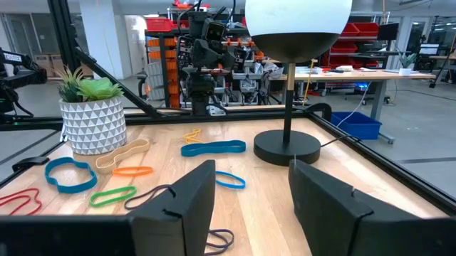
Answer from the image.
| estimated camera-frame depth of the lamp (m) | 0.382 |
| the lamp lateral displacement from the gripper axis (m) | 0.101 right |
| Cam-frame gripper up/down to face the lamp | up |
